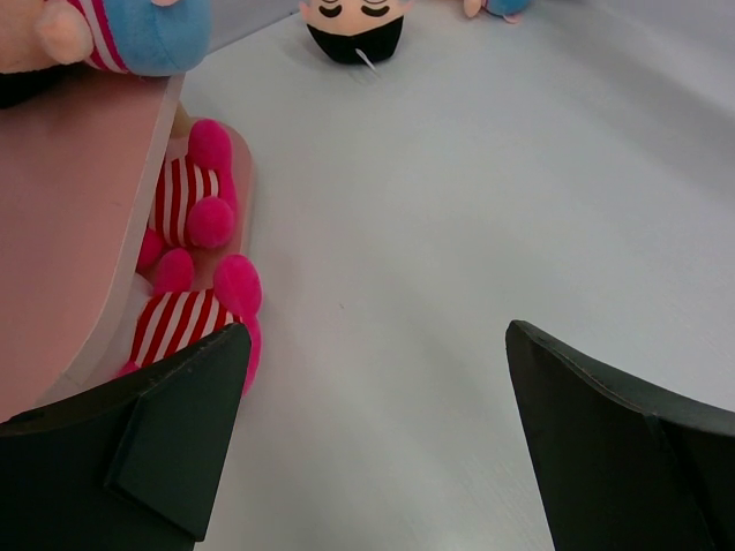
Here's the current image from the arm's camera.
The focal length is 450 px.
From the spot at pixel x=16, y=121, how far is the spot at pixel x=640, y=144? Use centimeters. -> It comes to 55.2cm.
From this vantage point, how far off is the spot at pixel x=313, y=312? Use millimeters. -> Close to 414mm.
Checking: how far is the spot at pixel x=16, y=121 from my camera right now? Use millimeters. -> I'd say 278mm.
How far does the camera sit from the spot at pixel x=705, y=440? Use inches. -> Depth: 2.3in.
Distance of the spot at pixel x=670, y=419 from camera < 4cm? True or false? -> False
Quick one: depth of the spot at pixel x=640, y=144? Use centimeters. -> 47.9cm or so.
